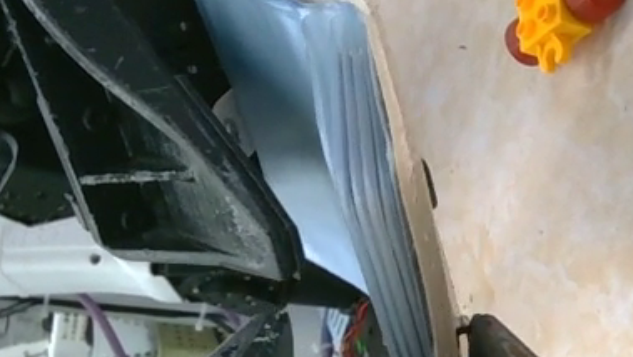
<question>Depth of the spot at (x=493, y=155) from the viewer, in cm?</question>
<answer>41.8 cm.</answer>
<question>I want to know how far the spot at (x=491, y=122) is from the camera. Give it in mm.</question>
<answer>426 mm.</answer>
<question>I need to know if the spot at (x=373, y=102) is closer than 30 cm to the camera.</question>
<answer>Yes.</answer>
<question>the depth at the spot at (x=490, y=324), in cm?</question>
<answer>12.7 cm.</answer>
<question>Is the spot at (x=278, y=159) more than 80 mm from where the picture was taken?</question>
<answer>Yes.</answer>
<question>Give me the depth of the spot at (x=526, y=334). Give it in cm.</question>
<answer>36.0 cm.</answer>
